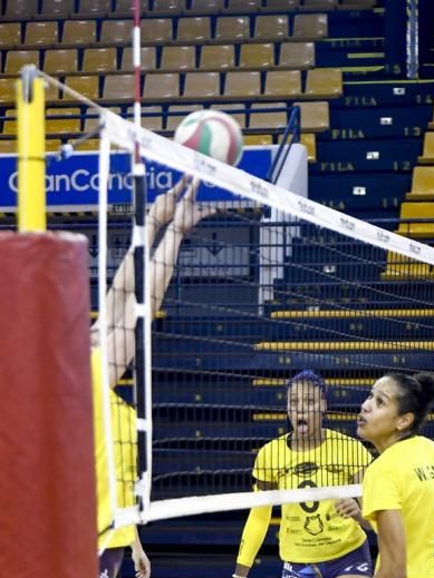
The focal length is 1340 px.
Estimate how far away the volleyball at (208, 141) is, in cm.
460.2
